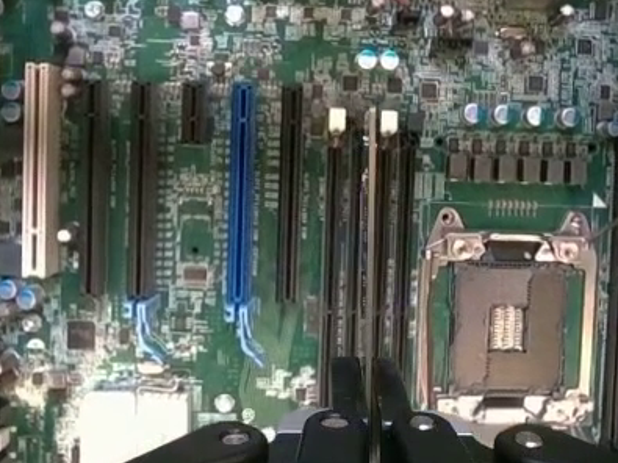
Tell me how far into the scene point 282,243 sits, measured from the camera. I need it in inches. Approx. 10.0 inches
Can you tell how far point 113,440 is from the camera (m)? Approx. 0.266 meters
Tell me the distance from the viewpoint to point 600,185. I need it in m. Approx. 0.263 meters
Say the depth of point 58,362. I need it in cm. Approx. 26.7 centimeters
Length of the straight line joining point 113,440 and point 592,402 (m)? Approx. 0.206 meters
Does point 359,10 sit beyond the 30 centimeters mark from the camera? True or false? False
